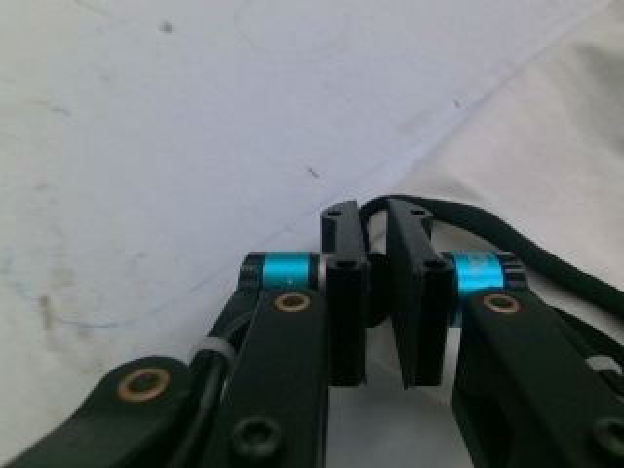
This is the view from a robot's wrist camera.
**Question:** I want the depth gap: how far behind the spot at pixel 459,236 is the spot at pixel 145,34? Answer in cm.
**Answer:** 6.4

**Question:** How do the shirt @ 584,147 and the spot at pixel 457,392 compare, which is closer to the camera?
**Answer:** spot at pixel 457,392

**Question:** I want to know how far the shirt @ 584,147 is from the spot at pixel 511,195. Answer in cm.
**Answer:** 4.0

